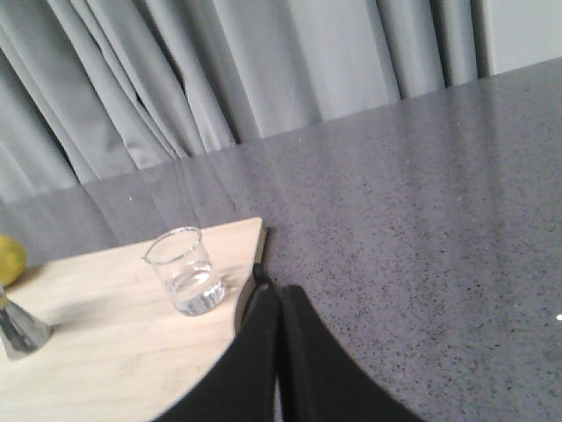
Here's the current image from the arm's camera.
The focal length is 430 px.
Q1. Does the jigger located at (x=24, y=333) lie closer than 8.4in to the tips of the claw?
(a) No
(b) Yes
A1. a

